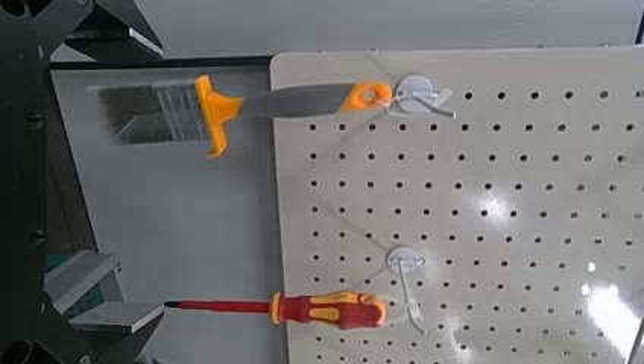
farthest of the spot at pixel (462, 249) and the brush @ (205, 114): The spot at pixel (462, 249)
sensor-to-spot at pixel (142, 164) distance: 39cm
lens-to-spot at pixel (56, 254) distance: 39cm
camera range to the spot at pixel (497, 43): 31cm
